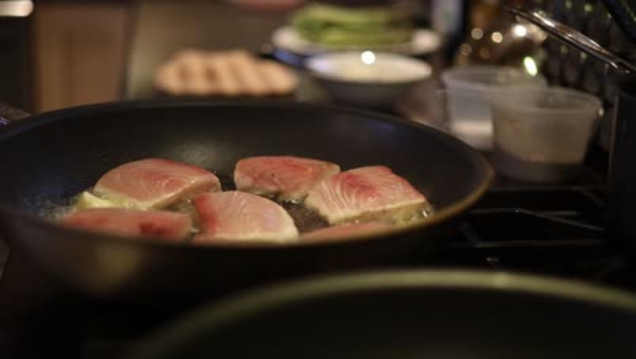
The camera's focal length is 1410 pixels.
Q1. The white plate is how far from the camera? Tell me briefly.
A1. About 1.94 m.

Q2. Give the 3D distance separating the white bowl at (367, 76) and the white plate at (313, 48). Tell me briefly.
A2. ~0.22 m

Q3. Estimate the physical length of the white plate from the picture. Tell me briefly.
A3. About 0.24 m, I think.

